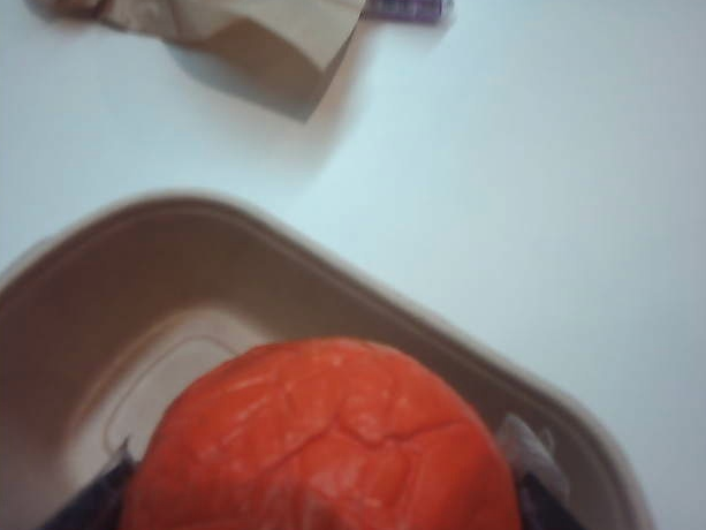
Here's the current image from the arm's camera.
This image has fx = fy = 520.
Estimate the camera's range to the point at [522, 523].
about 87mm
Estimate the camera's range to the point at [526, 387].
about 148mm
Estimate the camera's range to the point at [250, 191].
about 234mm
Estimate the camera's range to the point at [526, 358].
about 207mm
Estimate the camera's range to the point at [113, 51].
about 270mm
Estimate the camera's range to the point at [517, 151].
about 267mm
